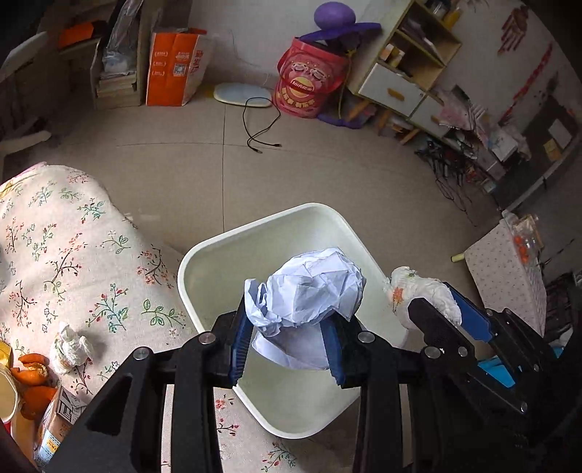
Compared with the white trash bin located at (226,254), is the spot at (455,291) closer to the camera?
Yes.
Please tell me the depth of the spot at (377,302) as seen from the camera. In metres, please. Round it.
0.28 m.
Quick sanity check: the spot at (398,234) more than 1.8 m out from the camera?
No.
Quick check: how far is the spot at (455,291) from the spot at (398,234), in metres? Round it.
0.69 m.
